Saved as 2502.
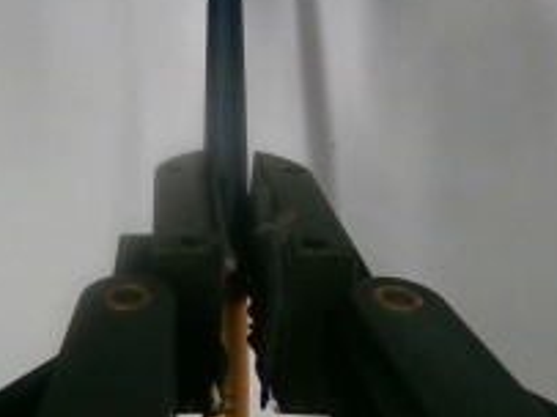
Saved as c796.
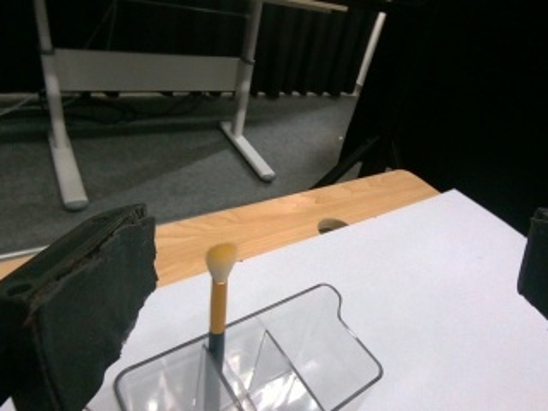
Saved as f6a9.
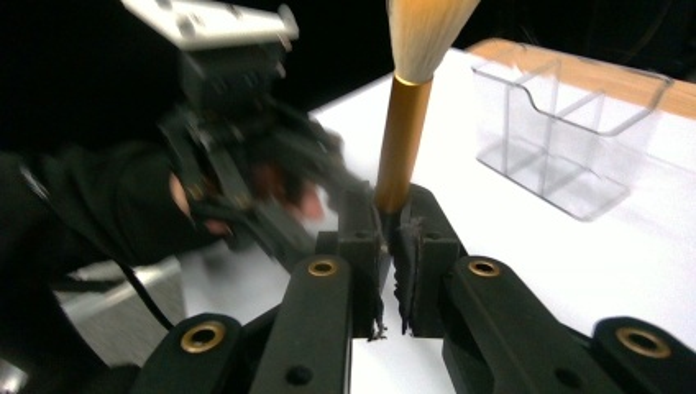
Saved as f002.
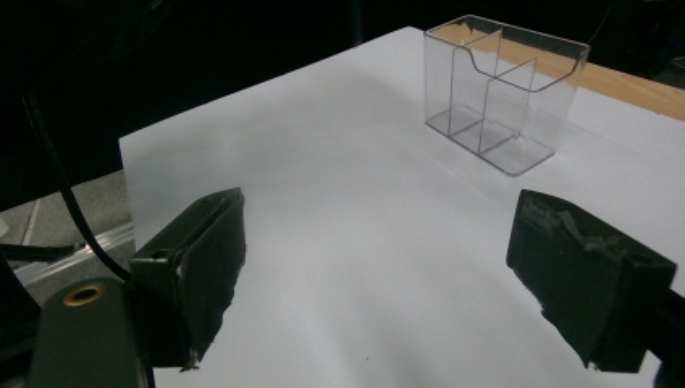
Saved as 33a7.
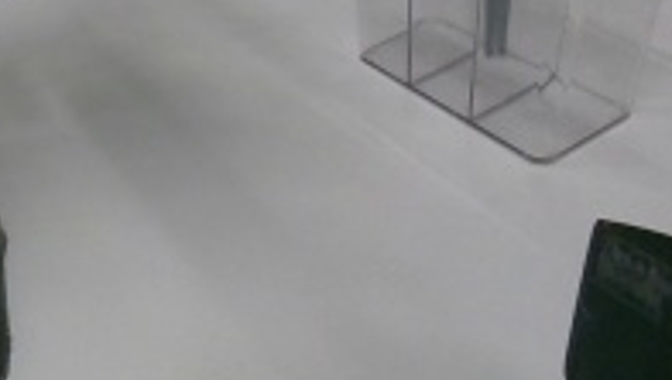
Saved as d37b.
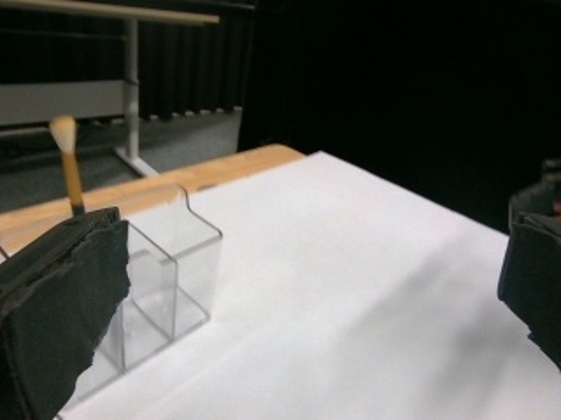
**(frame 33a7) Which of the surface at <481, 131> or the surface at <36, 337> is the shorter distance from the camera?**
surface at <36, 337>

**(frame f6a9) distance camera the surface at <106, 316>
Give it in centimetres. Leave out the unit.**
121.2

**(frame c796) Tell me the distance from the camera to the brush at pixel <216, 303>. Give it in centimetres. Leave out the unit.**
16.4

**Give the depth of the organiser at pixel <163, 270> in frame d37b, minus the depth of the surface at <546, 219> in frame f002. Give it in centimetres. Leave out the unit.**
16.6

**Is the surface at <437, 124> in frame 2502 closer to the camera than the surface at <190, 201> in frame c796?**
Yes

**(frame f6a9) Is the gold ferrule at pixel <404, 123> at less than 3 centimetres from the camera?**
No

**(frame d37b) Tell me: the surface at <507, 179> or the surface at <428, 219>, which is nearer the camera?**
surface at <428, 219>

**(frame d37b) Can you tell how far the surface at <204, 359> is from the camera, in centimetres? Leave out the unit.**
28.6

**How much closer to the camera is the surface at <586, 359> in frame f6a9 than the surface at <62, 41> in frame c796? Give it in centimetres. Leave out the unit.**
148.4

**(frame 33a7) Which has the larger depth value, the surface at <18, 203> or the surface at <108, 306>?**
surface at <18, 203>

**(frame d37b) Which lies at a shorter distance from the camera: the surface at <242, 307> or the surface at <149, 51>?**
surface at <242, 307>

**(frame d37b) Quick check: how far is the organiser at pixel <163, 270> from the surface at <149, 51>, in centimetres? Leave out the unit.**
217.2

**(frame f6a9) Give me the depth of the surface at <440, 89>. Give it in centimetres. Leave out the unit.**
50.0

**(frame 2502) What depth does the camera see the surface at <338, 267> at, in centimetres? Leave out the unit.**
7.9

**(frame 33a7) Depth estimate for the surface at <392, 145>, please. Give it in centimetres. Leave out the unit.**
35.4

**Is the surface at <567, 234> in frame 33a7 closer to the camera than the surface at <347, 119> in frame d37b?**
Yes

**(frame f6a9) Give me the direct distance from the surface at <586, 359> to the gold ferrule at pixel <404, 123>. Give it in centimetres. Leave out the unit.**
5.3

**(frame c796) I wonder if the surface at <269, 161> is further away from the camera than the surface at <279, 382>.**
Yes

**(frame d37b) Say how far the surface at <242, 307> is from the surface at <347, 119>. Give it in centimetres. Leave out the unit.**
121.4

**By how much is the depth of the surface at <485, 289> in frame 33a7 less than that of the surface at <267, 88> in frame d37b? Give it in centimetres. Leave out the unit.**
123.6

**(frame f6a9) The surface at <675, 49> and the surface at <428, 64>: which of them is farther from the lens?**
surface at <675, 49>

